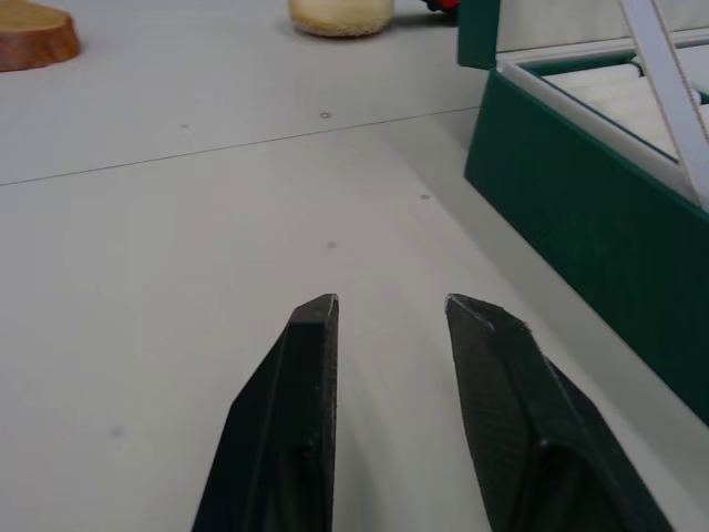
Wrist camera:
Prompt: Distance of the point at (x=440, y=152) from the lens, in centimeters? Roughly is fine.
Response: It's roughly 26cm from the lens.

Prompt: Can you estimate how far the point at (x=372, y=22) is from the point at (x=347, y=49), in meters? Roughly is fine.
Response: Roughly 0.03m in a straight line.

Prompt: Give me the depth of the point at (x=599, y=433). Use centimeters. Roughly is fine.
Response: Maybe 6cm.

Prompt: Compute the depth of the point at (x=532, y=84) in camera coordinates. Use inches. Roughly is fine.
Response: 7in or so.

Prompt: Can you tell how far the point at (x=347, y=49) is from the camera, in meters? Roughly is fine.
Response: 0.37m from the camera.

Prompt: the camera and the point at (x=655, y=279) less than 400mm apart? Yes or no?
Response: Yes.

